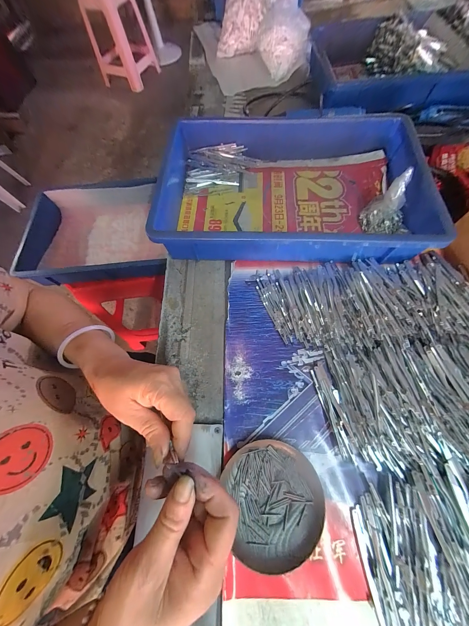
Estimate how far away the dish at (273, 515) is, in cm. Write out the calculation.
Edges: (271, 439), (271, 575)
True size ≈ 15.6 cm
Size in pixels = 575 − 439 = 136 px
Focal length ≈ 220 px
Depth = focal length × true size ÷ size in pixels = 220 × 15.6 ÷ 136 = 25.2 cm
